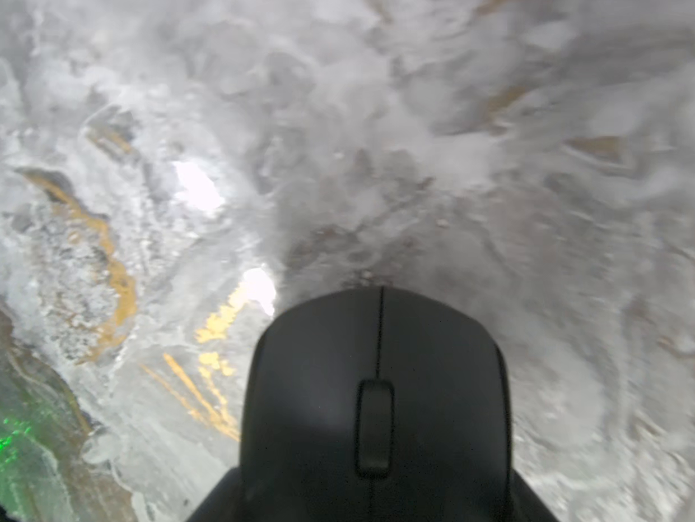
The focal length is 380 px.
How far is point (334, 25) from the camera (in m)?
0.087
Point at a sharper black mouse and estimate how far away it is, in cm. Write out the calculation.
Pixel: (401, 368)
Edge pixels: (241, 459), (510, 459)
Size in pixels = 510 − 241 = 269 px
True size ≈ 5.5 cm
Distance from the camera = focal length × true size / size in pixels = 380 × 5.5 / 269 = 7.8 cm
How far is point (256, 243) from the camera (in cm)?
10.2
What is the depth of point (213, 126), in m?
0.093
